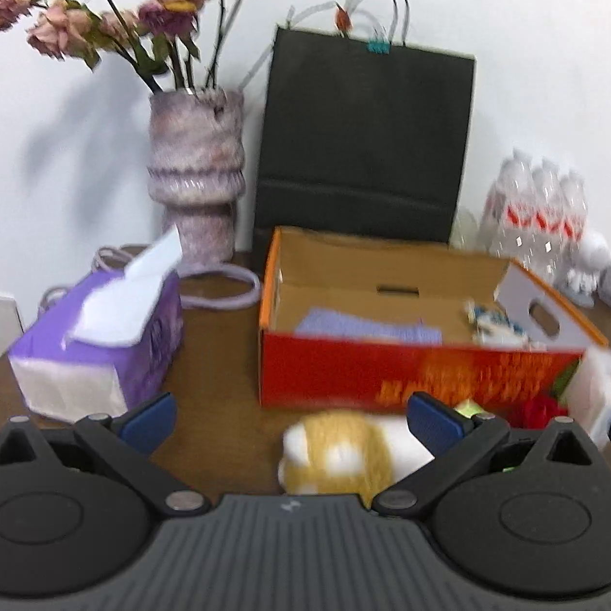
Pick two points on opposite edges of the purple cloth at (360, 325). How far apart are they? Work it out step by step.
Physical span ≈ 14.8 cm
Edge pixels: (301, 321), (440, 331)
Span in pixels = √((440 - 301)² + (331 - 321)²) = 139 px
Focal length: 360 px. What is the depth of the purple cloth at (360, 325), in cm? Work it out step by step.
Depth = focal length · physical span / span in pixels = 360 · 14.8 / 139 = 38.3 cm
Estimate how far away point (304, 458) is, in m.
0.171
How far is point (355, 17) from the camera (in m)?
0.399
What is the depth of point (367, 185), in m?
0.419
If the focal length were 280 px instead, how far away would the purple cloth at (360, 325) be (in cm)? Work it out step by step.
Depth = focal length · physical span / span in pixels = 280 · 14.8 / 139 = 29.8 cm
